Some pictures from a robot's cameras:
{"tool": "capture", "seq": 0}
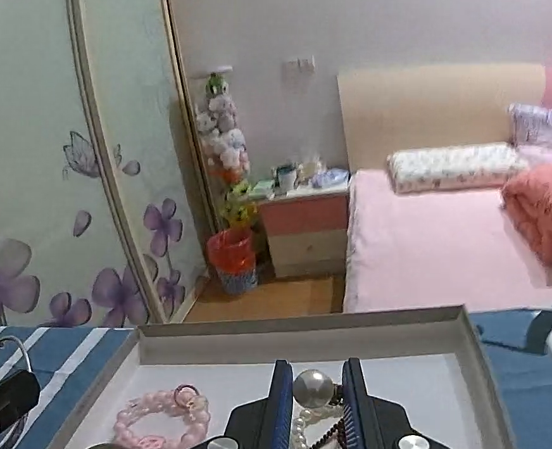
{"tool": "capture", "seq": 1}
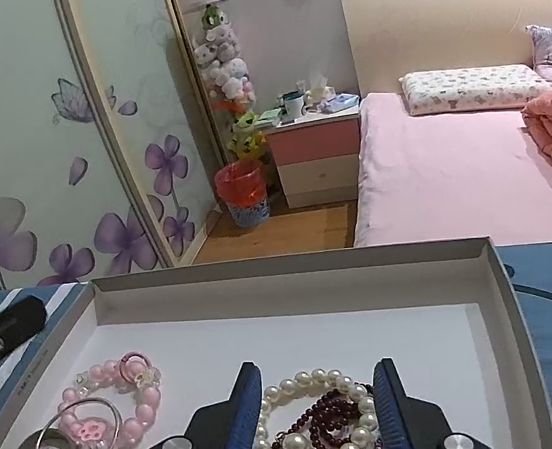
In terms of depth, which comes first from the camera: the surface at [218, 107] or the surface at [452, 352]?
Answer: The surface at [452, 352]
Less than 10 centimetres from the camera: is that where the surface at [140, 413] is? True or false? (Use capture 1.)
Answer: False
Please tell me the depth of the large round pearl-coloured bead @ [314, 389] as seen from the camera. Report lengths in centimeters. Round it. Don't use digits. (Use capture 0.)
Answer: Eleven centimetres
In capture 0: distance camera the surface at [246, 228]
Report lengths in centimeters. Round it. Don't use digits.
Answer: Two hundred fifteen centimetres
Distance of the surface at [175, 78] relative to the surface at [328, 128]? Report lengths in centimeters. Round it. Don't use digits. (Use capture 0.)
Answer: Ninety-four centimetres
